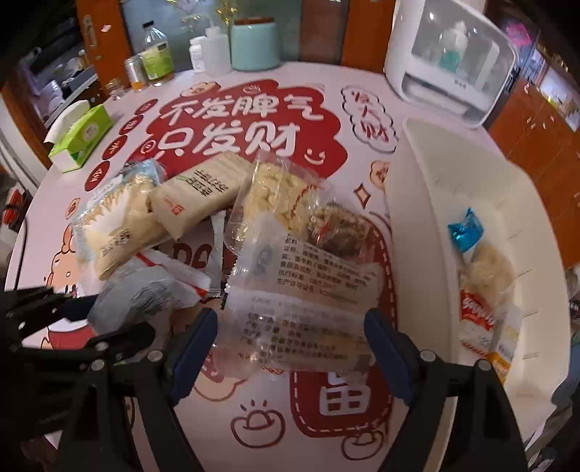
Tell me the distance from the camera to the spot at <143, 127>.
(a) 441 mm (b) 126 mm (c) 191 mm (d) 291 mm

d

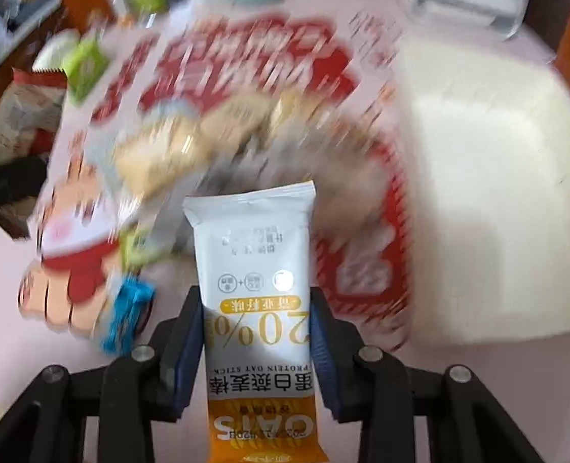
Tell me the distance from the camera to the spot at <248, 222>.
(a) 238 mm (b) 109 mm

b

